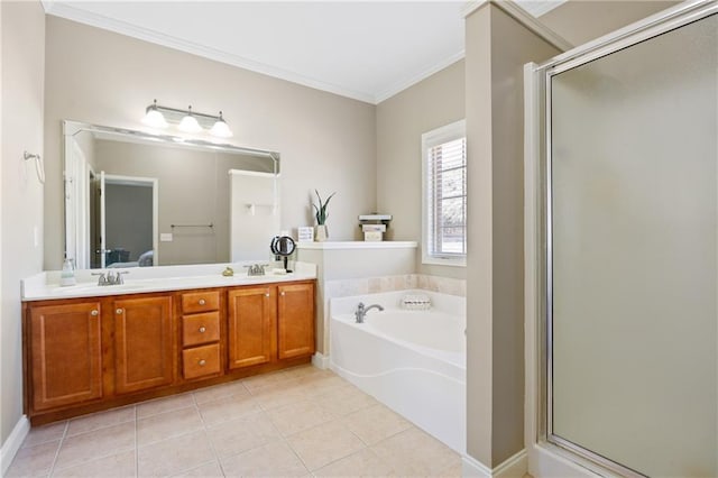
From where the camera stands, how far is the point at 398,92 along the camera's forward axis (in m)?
3.78

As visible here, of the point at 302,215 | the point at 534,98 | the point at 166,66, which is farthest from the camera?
the point at 302,215

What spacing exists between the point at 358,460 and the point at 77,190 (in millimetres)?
2717

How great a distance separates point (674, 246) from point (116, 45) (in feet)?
12.4

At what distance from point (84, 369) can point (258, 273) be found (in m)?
1.39

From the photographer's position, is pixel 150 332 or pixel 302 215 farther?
pixel 302 215

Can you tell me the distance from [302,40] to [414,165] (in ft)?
5.07

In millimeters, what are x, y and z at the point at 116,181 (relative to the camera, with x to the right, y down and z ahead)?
(-1934, -460, 2764)

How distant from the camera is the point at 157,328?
2445 mm

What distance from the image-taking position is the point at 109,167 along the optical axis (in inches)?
109

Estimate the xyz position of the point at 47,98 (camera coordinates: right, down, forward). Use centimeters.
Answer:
(-224, -102, 250)

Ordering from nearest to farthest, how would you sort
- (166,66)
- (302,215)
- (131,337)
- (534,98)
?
(534,98), (131,337), (166,66), (302,215)

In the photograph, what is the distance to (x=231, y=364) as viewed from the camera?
2.73 m

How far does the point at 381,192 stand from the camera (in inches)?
159

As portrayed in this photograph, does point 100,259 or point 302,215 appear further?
point 302,215

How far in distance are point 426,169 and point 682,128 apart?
2.17 metres

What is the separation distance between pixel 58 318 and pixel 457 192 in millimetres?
3085

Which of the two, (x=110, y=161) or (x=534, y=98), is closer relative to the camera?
(x=534, y=98)

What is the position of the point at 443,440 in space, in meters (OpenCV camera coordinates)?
(0.47, 1.12, 1.93)

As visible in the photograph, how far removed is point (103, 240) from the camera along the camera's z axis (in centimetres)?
270

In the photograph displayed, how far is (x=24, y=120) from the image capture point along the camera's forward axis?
204 cm

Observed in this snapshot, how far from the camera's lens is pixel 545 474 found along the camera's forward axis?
163cm

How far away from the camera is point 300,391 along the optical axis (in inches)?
104
